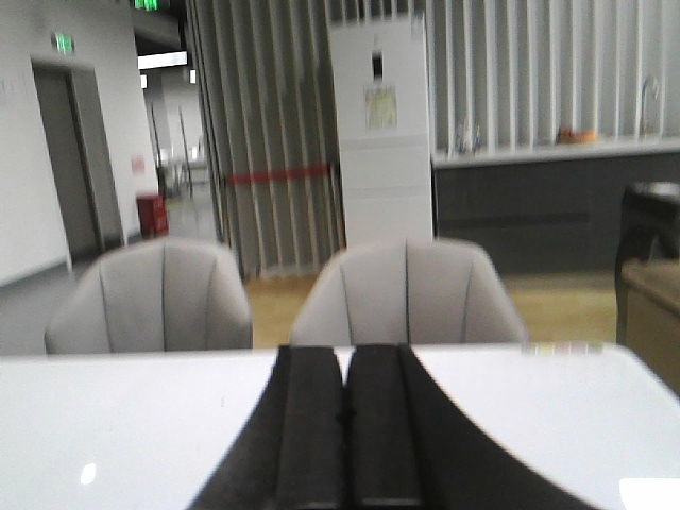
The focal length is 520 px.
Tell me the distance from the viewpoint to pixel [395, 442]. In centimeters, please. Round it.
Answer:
8 cm
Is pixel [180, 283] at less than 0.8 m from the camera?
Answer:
no
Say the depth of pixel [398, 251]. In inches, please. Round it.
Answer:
46 in
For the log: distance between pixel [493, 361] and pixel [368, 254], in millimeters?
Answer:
372 mm
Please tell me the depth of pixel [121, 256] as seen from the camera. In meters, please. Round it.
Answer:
1.32 m
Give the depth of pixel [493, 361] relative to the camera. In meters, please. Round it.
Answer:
0.91 m
